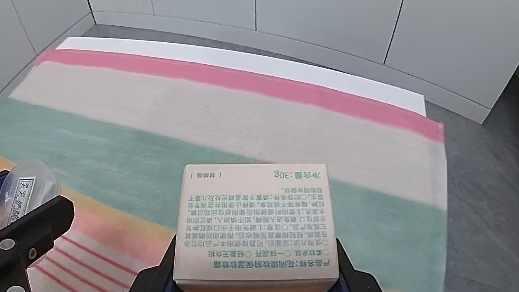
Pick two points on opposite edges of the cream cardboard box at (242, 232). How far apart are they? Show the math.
True size: about 5.1 cm
Endpoints: (176, 234), (334, 231)
Size in the image = sqrt((334 - 176)^2 + (234 - 231)^2) = 158 px
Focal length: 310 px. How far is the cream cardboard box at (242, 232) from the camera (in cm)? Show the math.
Depth = focal length * true size / size in the image = 310 * 5.1 / 158 = 10.0 cm
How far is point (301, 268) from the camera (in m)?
0.089
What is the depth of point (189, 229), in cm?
9.6
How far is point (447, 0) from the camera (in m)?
0.664
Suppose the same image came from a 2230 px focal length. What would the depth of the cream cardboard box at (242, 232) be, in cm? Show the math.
Depth = focal length * true size / size in the image = 2230 * 5.1 / 158 = 72.0 cm
